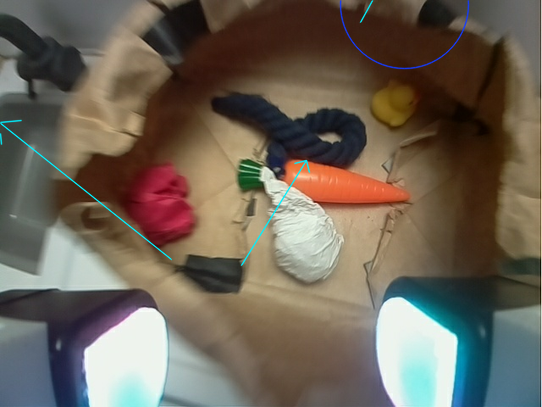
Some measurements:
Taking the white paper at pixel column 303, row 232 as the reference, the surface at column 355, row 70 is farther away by 45 mm.
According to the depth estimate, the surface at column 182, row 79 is 239 mm from the camera.
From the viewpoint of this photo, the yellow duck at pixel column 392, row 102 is 214 mm away.
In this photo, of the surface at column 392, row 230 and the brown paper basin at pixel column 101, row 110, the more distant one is the surface at column 392, row 230.
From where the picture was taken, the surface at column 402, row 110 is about 214 mm away.
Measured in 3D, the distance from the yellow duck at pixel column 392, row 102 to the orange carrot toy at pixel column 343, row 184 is 77 mm.
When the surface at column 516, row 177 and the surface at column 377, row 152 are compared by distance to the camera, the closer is the surface at column 516, row 177.
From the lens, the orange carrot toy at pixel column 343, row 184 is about 208 mm away.
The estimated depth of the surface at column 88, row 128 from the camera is 141 mm.
